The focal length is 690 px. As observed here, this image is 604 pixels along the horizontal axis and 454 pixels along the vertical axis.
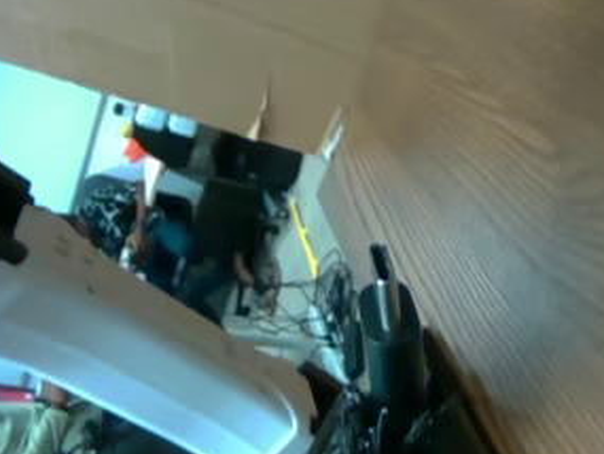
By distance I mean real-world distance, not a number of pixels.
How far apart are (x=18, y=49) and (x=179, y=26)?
0.17m

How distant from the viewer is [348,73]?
2.976 feet

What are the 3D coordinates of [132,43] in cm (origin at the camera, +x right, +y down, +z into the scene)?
(-19.2, -21.3, 82.4)

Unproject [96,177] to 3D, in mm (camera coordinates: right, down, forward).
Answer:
(-842, -216, 3056)

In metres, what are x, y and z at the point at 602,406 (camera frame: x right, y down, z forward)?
(0.179, 0.107, 0.393)

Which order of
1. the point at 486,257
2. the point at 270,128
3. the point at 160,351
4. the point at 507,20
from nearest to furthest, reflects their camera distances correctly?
the point at 160,351 < the point at 486,257 < the point at 507,20 < the point at 270,128

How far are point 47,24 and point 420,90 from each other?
0.42 metres

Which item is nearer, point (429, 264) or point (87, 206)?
point (429, 264)

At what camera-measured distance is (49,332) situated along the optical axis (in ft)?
1.11

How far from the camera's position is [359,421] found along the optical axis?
0.272 feet

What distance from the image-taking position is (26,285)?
326 millimetres

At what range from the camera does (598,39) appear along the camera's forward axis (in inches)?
18.18

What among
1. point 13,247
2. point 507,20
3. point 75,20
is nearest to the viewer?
point 13,247

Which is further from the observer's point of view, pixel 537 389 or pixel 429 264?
pixel 429 264

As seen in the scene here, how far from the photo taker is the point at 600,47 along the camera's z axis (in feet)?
1.50

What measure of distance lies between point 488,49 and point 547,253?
0.23m

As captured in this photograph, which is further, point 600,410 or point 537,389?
point 537,389

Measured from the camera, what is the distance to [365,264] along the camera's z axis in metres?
0.75

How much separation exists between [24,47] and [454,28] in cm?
47.8

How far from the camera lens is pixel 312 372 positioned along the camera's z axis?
1.449ft

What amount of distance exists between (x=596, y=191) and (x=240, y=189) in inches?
102.59

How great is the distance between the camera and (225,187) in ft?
9.77

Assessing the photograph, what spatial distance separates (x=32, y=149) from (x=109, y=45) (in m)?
2.52
